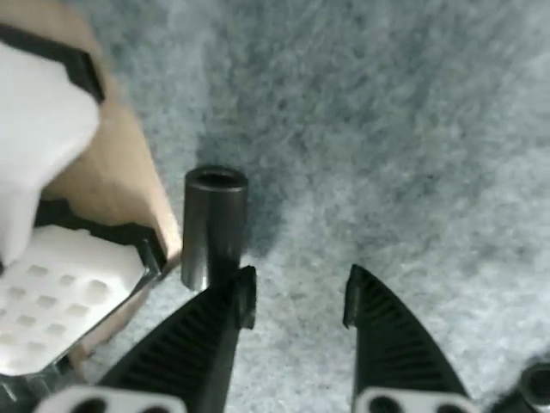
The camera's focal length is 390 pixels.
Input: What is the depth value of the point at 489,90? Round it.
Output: 0.10 m.
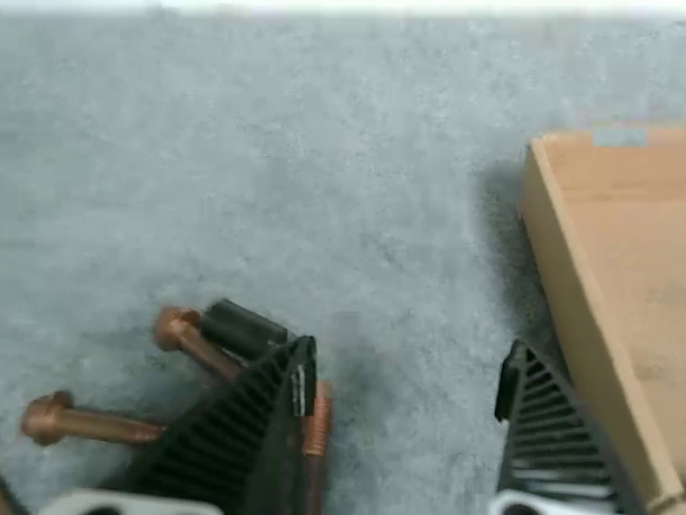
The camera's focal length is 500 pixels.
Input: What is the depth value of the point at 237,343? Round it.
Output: 0.20 m.
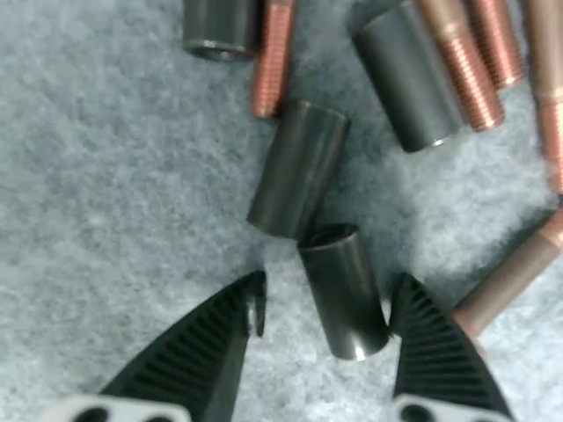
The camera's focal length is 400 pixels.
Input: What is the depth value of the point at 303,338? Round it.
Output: 0.11 m.
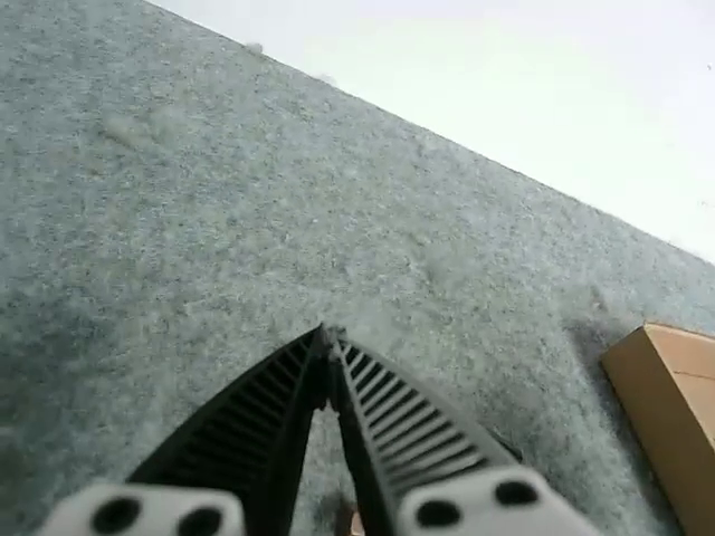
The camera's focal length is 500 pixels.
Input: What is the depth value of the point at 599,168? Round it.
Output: 0.48 m.
